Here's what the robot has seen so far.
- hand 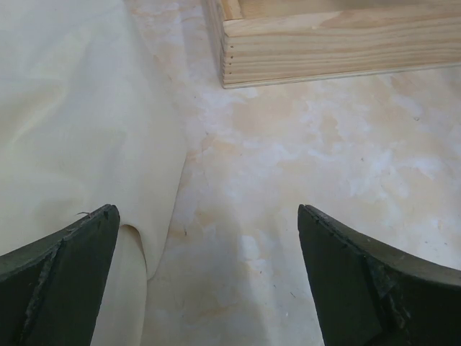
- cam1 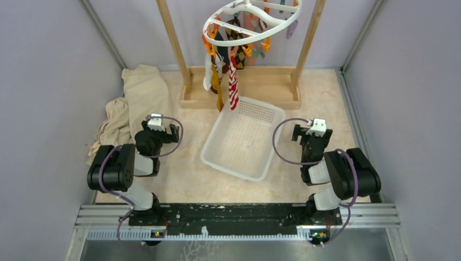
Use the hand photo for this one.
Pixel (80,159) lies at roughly 184mm from the camera.
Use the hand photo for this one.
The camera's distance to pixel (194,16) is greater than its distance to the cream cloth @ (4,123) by 109mm.
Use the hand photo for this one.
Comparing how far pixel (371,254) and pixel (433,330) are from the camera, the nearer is pixel (433,330).
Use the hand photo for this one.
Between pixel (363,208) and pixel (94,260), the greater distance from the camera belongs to pixel (363,208).
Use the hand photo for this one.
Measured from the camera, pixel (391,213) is 213mm away.
